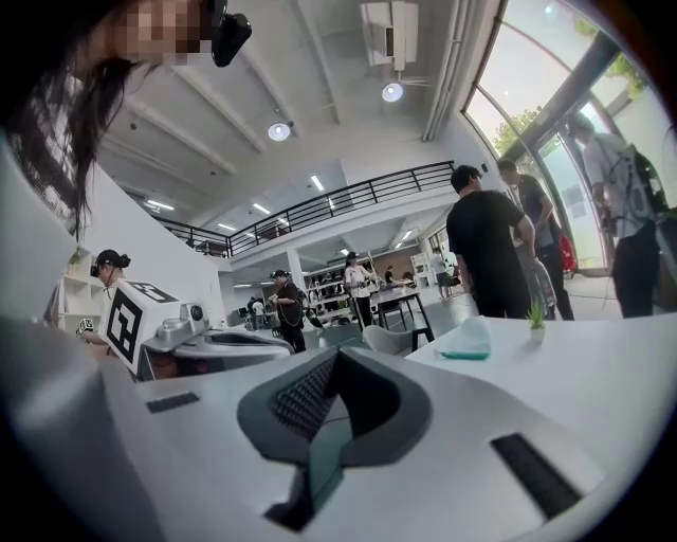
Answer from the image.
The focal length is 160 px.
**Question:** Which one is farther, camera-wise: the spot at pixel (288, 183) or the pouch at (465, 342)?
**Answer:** the spot at pixel (288, 183)

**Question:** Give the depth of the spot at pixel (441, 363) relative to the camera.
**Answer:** 1.4 ft

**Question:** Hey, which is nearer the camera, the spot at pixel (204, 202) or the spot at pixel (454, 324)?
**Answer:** the spot at pixel (454, 324)

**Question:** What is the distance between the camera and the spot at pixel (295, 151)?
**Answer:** 14.0 ft

